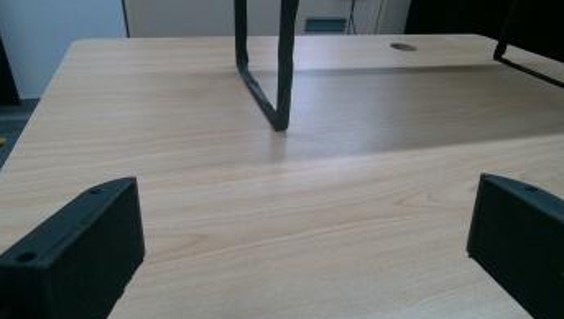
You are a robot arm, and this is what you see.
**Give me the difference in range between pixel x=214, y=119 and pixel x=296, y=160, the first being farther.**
52 mm

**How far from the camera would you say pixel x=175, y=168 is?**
265 mm

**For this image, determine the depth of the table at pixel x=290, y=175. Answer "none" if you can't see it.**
271 mm

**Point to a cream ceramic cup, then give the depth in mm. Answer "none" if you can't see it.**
none

